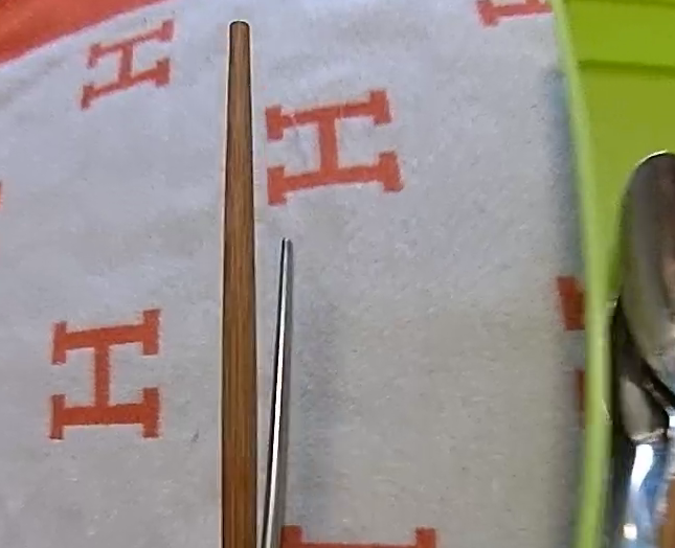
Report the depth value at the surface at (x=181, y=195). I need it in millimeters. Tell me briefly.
Roughly 233 mm from the viewpoint.
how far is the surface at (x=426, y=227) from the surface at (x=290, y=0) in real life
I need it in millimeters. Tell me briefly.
Somewhere around 129 mm.
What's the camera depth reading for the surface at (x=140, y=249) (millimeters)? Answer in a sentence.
It's 228 mm away.
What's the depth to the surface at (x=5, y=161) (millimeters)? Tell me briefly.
274 mm, roughly.
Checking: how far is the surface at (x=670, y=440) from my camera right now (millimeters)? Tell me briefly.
145 mm.
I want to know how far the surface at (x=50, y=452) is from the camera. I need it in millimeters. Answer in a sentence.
It's about 204 mm away.
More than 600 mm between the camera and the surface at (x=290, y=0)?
No.
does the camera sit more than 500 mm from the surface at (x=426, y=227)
No.
